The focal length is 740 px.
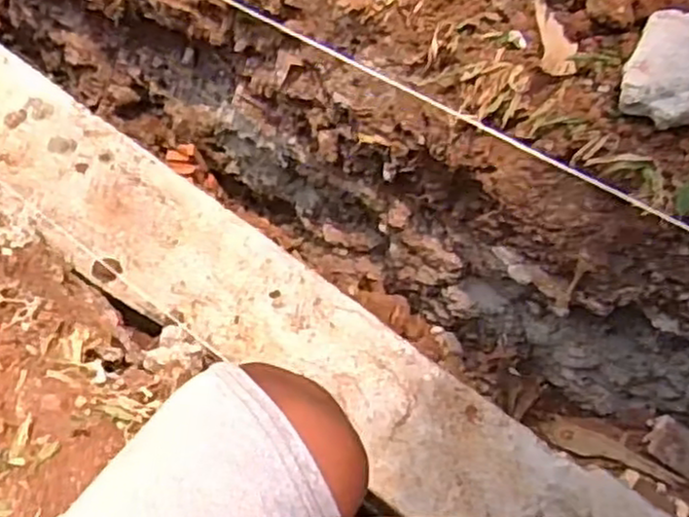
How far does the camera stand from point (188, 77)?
3.393 feet

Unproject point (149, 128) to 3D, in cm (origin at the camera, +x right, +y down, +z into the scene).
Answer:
(-30.4, -20.3, 114.8)

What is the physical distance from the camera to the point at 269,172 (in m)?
1.011

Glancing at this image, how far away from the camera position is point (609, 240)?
0.718m

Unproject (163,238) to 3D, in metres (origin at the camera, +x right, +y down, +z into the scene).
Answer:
(-0.216, -0.024, 0.879)

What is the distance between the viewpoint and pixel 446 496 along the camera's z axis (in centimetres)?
73.7

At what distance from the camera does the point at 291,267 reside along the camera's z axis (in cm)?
85.9

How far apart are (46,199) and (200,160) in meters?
0.237

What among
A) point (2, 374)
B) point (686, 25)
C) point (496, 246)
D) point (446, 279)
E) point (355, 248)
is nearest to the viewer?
point (2, 374)

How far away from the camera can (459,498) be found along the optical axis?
2.410 ft

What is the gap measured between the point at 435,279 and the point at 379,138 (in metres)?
0.199

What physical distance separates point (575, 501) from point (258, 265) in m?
0.422

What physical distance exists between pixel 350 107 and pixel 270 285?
0.221 metres

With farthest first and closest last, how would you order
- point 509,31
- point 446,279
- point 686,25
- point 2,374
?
point 446,279 → point 509,31 → point 686,25 → point 2,374

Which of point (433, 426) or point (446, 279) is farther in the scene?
point (446, 279)

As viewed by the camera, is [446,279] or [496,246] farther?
[446,279]

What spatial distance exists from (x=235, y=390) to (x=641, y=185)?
44.9 centimetres

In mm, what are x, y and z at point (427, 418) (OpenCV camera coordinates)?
(87, 167, 777)

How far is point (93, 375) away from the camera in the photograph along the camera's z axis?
0.579m

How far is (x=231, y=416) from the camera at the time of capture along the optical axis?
34.4 cm

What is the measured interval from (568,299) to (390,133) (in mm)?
259

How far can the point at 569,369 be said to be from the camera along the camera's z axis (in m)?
0.927

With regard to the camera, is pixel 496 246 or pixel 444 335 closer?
pixel 496 246
